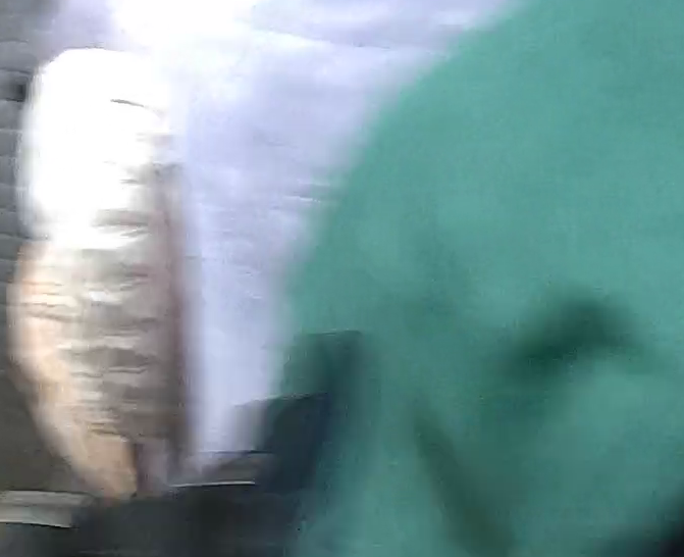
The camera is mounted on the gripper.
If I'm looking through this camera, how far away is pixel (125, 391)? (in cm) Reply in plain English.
It's about 46 cm away.
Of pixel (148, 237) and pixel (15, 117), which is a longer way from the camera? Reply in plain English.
It's pixel (15, 117).
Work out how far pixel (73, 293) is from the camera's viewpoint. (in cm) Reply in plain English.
I'd estimate 42 cm.
